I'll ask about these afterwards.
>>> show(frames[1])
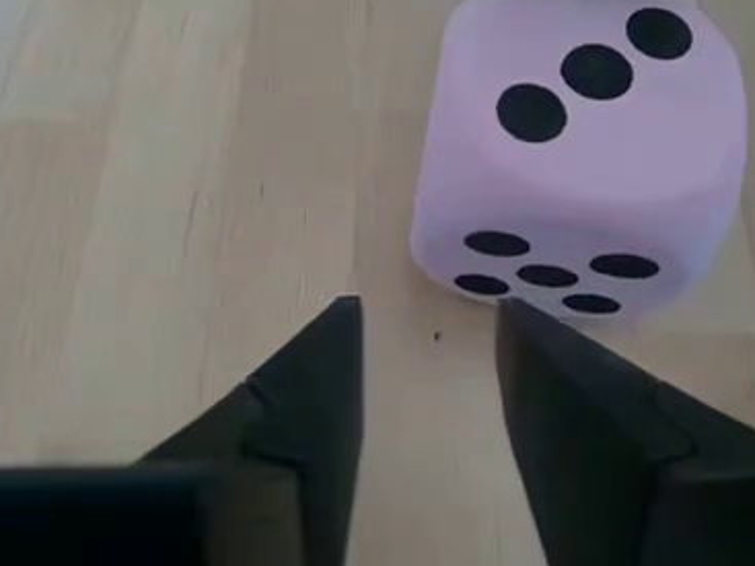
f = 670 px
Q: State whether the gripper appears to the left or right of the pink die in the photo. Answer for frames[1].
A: left
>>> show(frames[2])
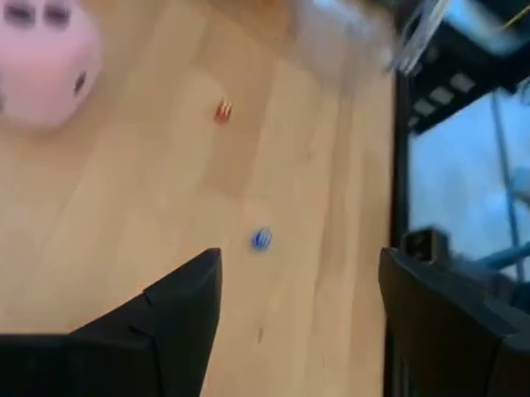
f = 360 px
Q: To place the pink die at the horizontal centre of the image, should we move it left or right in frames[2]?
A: right
